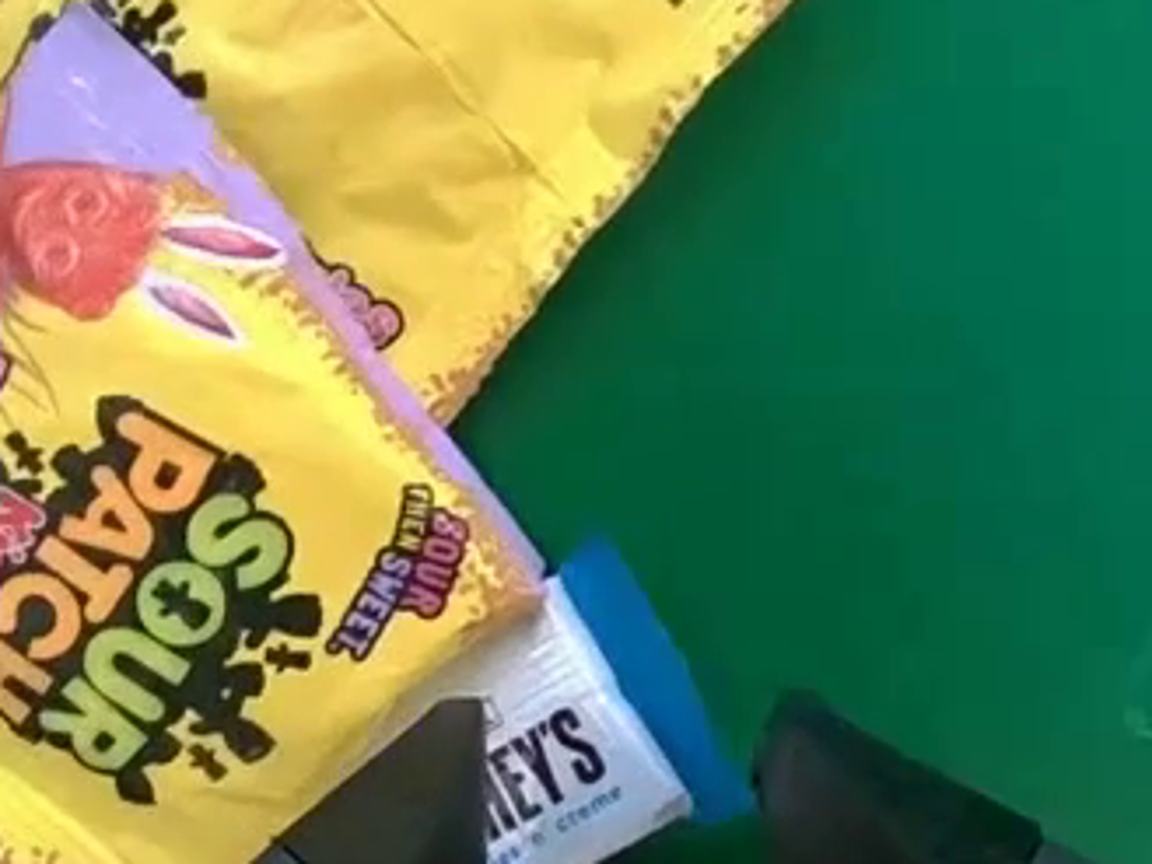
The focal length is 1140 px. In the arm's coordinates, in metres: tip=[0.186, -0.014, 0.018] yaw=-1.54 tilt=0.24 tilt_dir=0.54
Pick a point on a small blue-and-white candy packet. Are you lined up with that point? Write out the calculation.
Small blue-and-white candy packet: at (565, 743)
Where the gripper would land: (644, 711)
Offset right in the picture ≈ -0.008 m
Offset up in the picture ≈ -0.004 m
Picture right, in the arm's axes = (cos(yaw), sin(yaw)) = (cos(-1.54), sin(-1.54)) = (0.031, -1.000)
Picture up, in the arm's axes = (-sin(yaw), cos(yaw)) = (1.000, 0.031)
Move = offset right · picture right + offset up · picture up = -0.008 · (0.031, -1.000) + (-0.004) · (1.000, 0.031) = (-0.004, 0.008) m
Goal = tip + move = (0.186, -0.014) + (-0.004, 0.008) = (0.182, -0.006) m
Distance to move = √((-0.004)² + 0.008²) = 0.009 m
Lined up (within 0.02 m)? 0.009 < 0.02, so yes
